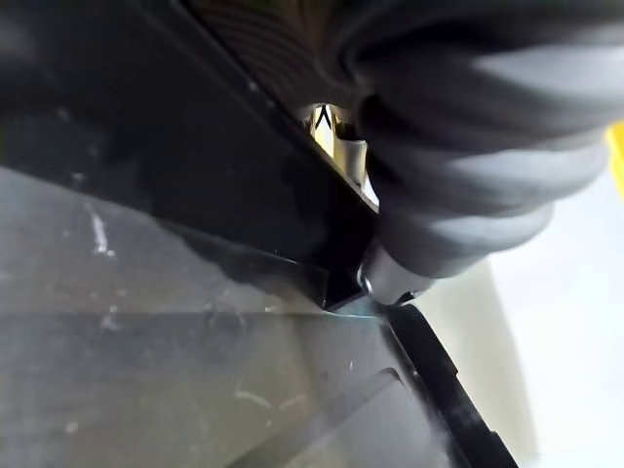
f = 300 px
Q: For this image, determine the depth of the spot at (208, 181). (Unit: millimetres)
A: Close to 86 mm.
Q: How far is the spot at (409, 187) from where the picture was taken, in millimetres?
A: Its depth is about 70 mm.
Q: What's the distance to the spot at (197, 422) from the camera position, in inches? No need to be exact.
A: Estimated at 3 in.
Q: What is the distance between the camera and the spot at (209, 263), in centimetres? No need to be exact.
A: Close to 9 cm.
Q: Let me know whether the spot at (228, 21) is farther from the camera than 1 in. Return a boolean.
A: True
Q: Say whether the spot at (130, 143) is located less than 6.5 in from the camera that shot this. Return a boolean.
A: True
